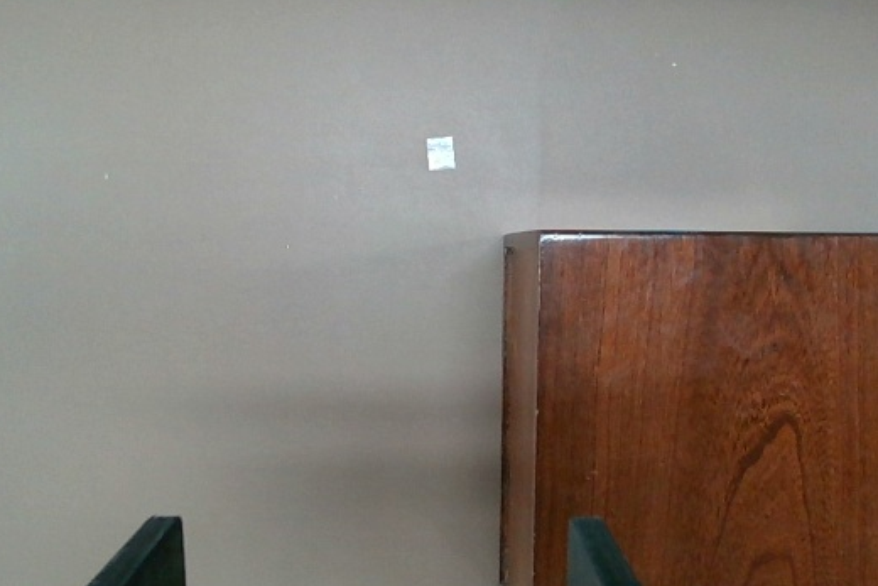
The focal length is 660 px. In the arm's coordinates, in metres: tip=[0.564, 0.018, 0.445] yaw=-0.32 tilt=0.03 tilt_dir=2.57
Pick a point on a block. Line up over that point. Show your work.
Block: pixel (728, 396)
Where the gripper would land: (420, 313)
Error right in the picture ≈ 0.196 m
Error up in the picture ≈ -0.029 m
Picture right, in the arm's axes = (cos(yaw), sin(yaw)) = (cos(-0.32), sin(-0.32)) = (0.949, -0.315)
Picture up, in the arm's axes = (-sin(yaw), cos(yaw)) = (0.315, 0.949)
Move = error right × picture right + error up × picture up = 0.196 × (0.949, -0.315) + (-0.029) × (0.315, 0.949) = (0.177, -0.089) m
Goal = tip + move = (0.564, 0.018) + (0.177, -0.089) = (0.741, -0.071) m
Length of the move = √(0.177² + (-0.089)²) = 0.198 m
Lined up already (within 0.02 m)? 0.198 ≥ 0.02, so no
